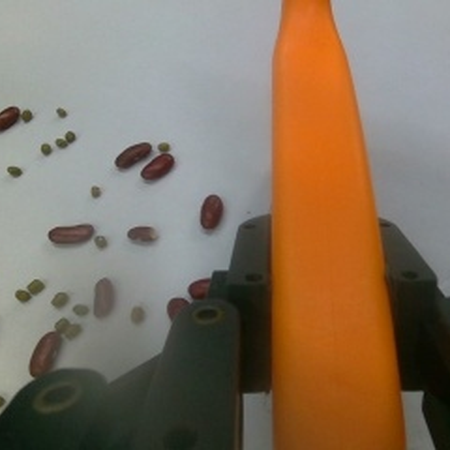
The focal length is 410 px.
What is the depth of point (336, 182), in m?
0.087
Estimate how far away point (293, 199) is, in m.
0.086
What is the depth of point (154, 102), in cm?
20.9
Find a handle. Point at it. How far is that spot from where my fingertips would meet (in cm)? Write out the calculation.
Where the fingertips would meet: at (309, 248), depth ≈ 11.2 cm
Handle: at (327, 188), depth ≈ 8.6 cm
Ahead = object depth - fingertip depth = 8.6 - 11.2 = -2.6 cm
Right of the fingertips ≈ 0.2 cm
Down from the fingertips ≈ -1.4 cm
Total distance = √(ahead² + right² + down²) = √((-2.6)² + 0.2² + (-1.4)²) = 3.0 cm
